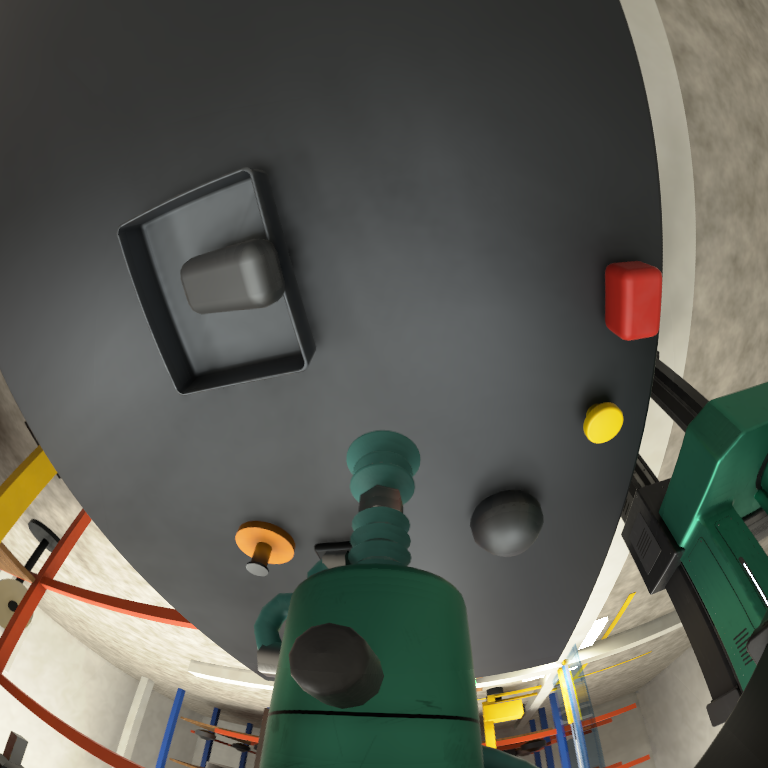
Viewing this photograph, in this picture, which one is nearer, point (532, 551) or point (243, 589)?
point (532, 551)

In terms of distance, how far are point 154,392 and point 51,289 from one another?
244 mm

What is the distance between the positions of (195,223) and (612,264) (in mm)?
478

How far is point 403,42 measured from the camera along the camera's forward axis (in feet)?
0.860

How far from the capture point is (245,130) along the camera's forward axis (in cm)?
30.9

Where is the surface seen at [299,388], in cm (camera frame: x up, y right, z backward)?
(-0.6, -10.6, -45.5)

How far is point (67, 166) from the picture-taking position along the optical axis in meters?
0.304

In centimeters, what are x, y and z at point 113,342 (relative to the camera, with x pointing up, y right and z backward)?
(5.9, -38.7, -42.8)

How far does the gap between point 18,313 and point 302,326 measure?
54.2 cm

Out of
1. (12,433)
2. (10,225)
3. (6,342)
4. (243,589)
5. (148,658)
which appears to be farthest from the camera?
(148,658)

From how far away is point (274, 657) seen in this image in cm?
6.2

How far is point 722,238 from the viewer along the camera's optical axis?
1034 mm

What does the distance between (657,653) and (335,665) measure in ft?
23.162

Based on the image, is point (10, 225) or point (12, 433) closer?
point (10, 225)

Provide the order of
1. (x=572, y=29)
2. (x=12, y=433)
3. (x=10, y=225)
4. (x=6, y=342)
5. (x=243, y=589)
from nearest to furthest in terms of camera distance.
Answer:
(x=572, y=29) < (x=10, y=225) < (x=6, y=342) < (x=243, y=589) < (x=12, y=433)

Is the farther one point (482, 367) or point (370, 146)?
point (482, 367)

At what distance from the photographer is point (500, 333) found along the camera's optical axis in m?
0.414

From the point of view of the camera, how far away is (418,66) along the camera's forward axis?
27.6 cm

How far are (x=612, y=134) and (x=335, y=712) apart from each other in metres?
0.492

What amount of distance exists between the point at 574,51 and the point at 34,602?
3.042m

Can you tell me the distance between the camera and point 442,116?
303 millimetres

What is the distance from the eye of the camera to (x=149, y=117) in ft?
0.951

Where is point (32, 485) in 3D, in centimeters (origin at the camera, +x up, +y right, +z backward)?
(-55.0, -190.3, -129.9)
